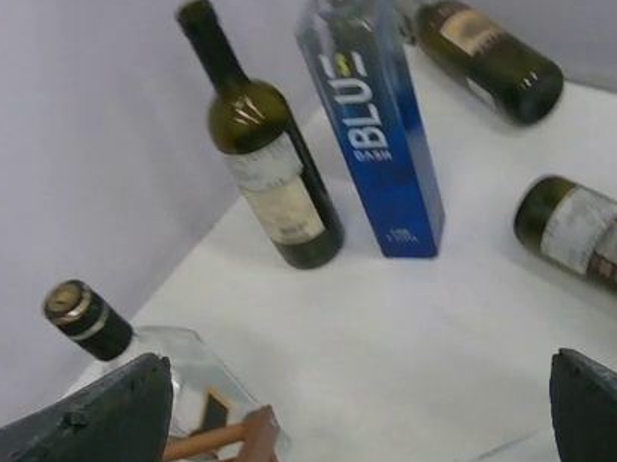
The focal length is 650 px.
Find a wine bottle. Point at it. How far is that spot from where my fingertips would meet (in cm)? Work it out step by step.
Where the fingertips would meet: pixel (358, 366), depth ~ 14.9 cm
Wine bottle: pixel (575, 226), depth ~ 55.6 cm
Forward = object depth - fingertip depth = 55.6 - 14.9 = 40.7 cm
Right of the fingertips ~ 18.0 cm
Down from the fingertips ~ -6.9 cm
Distance = sqrt(forward**2 + right**2 + down**2) = sqrt(40.7**2 + 18.0**2 + (-6.9)**2) = 45.0 cm
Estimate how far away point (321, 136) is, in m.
0.805
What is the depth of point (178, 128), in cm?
70.1
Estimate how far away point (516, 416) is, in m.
0.548
